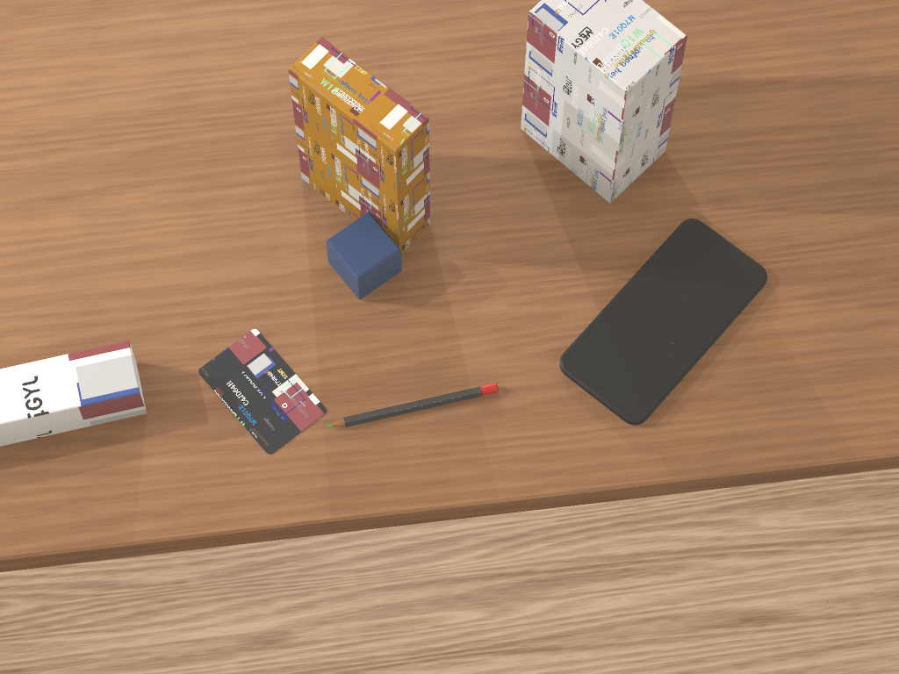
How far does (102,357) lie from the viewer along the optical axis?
157.8 centimetres

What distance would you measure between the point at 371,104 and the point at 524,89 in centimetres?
16.5

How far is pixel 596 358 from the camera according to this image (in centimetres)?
161.4

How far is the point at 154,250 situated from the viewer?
1.657 m

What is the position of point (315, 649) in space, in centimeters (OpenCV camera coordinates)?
(-14.1, 33.0, 234.0)

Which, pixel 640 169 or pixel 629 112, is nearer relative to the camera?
pixel 629 112

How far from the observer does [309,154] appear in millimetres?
1628

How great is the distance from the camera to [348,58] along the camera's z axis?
1.535 metres

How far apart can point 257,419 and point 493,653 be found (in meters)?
0.808

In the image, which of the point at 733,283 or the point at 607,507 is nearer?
the point at 733,283

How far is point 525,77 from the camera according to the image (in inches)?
64.03

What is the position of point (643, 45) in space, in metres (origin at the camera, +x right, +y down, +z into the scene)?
(0.134, -0.202, 1.534)

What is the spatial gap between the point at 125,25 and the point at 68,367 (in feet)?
1.015

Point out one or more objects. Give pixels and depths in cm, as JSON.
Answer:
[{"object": "card", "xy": [262, 391], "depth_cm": 161.1}, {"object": "phone", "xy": [663, 321], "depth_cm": 162.6}]

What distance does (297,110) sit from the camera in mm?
1578

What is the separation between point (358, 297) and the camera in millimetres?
1637

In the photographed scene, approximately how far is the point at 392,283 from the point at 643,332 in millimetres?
189
